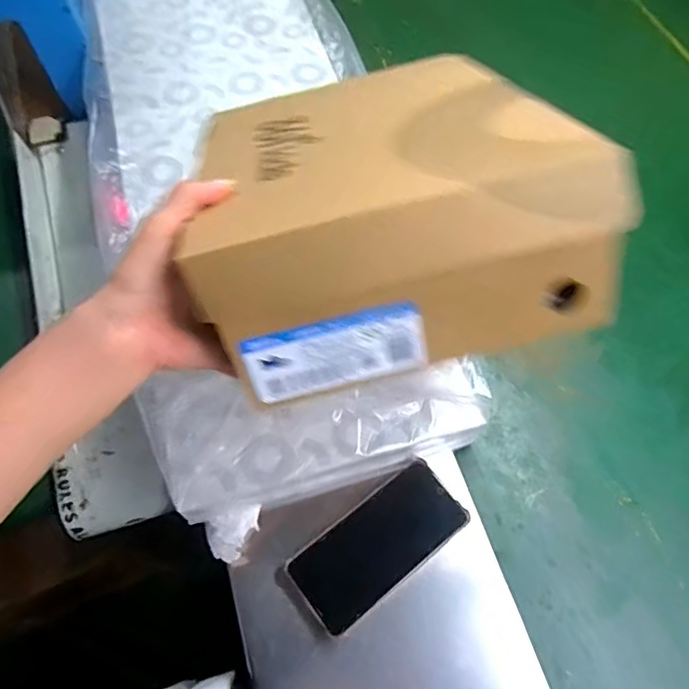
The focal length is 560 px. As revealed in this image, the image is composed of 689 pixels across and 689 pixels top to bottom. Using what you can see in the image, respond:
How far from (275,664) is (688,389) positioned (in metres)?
0.504

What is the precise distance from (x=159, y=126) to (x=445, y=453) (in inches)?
21.43

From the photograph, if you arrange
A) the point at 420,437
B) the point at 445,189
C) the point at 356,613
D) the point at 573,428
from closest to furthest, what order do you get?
the point at 445,189 → the point at 356,613 → the point at 420,437 → the point at 573,428

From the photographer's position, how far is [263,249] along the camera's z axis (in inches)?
11.38

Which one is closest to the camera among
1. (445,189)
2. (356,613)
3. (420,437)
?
(445,189)

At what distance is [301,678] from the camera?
1.560 ft

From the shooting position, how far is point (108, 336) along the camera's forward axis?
308 millimetres

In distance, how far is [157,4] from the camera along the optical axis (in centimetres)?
85.8

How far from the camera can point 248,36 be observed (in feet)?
2.685

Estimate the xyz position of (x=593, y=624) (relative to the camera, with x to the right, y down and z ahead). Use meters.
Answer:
(0.229, 0.258, 0.508)

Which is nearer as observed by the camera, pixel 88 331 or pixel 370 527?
pixel 88 331

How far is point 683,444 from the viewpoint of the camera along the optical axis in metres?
0.570

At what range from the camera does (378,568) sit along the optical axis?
1.630ft

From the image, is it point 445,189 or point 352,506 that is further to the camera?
point 352,506

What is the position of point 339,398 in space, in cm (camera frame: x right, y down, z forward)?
(-0.4, 5.2, 54.1)

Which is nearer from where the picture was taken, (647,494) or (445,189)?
(445,189)

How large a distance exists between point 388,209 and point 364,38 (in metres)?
0.740

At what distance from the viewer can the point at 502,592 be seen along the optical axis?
19.57 inches

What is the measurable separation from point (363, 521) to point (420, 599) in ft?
0.274

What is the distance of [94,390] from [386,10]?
0.909 m

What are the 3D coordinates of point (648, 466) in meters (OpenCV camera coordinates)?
(0.314, 0.126, 0.567)

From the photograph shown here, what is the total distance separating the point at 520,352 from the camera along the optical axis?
2.106 feet

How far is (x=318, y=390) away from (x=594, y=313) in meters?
0.181
